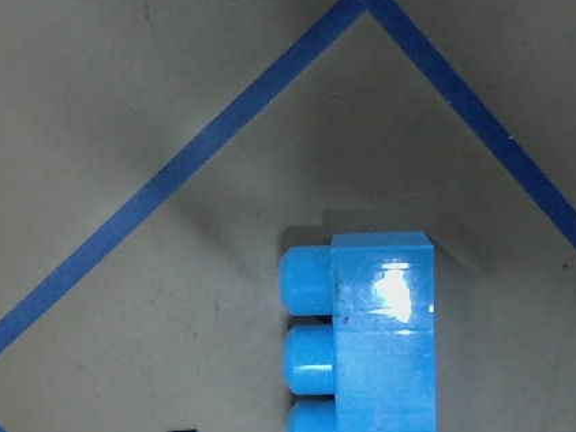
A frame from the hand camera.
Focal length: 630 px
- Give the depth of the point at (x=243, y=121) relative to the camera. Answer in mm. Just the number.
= 248
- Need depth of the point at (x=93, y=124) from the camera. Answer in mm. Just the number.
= 253
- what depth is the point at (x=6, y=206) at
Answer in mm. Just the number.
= 260
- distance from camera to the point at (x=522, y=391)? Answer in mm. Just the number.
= 254
